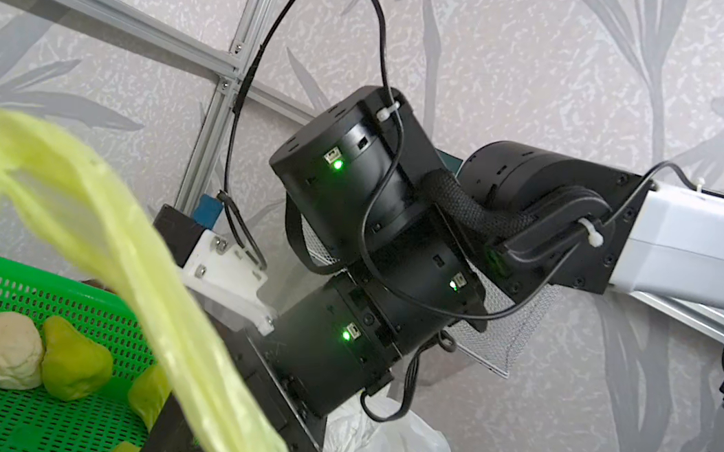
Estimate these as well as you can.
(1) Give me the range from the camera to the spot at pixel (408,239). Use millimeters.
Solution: 242 mm
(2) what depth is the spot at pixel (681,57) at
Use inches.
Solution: 26.5 in
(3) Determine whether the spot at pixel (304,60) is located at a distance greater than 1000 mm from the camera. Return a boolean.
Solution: false
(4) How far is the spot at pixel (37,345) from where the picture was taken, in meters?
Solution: 0.449 m
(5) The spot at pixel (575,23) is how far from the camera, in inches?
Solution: 27.7 in
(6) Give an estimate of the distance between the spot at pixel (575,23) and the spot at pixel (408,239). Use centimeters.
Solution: 59.9 cm
